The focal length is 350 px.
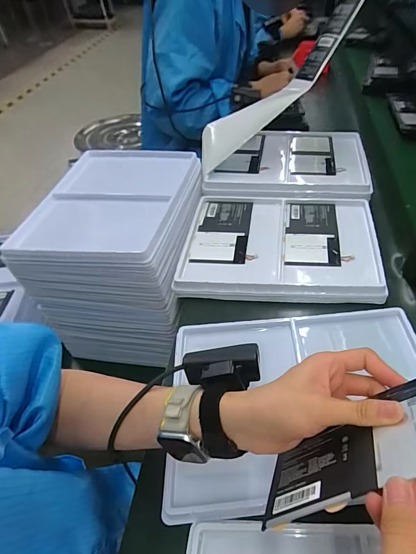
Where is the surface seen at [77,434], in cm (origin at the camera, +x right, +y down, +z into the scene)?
(-12.5, 15.8, 35.6)

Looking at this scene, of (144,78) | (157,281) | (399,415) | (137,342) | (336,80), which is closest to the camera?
(399,415)

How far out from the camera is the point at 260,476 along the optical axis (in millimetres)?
343

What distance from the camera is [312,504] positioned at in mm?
221

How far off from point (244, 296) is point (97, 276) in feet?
0.760

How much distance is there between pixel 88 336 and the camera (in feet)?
2.378

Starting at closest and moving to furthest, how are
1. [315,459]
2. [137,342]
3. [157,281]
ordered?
[315,459] < [157,281] < [137,342]

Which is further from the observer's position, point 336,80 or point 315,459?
point 336,80

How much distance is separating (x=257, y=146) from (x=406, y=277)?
0.484 metres

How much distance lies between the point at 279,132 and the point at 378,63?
0.607m

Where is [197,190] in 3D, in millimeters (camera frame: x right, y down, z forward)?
(-11, -161, 730)

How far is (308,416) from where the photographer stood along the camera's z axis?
9.75 inches

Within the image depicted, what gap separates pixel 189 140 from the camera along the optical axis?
0.950 m

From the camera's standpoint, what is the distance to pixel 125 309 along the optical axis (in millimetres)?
641

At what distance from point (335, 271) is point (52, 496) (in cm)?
44.9

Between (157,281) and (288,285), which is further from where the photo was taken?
(157,281)

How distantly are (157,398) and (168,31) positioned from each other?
2.699 ft

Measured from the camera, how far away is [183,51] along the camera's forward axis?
0.854 metres

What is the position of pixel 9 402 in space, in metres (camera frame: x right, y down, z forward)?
(-0.157, 0.105, 0.306)

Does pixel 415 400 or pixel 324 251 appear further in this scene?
pixel 324 251

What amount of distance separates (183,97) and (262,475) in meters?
0.800

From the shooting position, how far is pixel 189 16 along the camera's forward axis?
0.839m

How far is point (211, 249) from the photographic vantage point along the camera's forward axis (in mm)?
607
